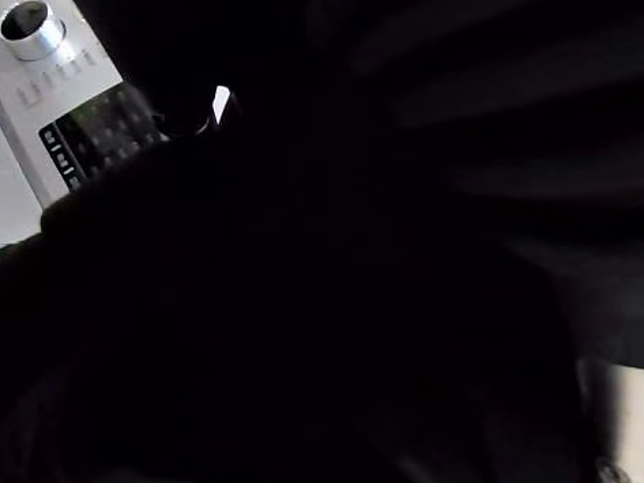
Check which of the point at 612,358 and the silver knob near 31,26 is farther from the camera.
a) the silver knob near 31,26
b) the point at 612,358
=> a) the silver knob near 31,26
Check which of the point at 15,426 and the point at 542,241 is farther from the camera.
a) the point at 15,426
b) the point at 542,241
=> a) the point at 15,426
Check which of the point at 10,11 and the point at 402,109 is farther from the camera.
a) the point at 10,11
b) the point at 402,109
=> a) the point at 10,11
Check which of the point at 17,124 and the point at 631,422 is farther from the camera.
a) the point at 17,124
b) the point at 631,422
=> a) the point at 17,124
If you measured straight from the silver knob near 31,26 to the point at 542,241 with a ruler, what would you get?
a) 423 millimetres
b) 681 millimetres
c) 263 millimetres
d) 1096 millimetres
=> a) 423 millimetres
